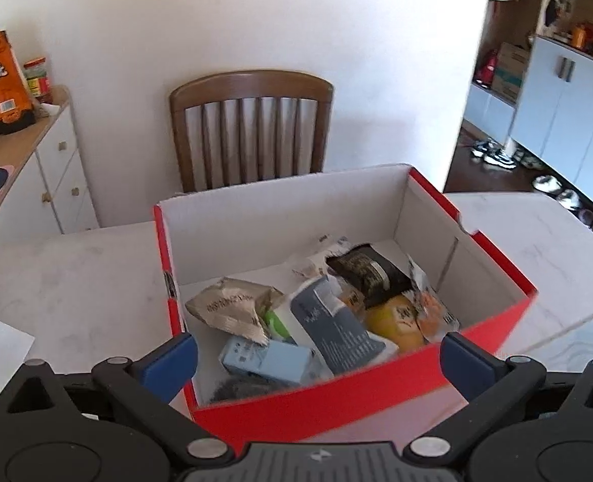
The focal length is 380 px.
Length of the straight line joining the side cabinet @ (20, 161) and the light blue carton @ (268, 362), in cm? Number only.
62.6
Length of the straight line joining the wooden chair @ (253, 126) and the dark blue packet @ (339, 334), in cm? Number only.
89.0
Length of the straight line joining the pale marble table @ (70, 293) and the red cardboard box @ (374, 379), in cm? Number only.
34.5
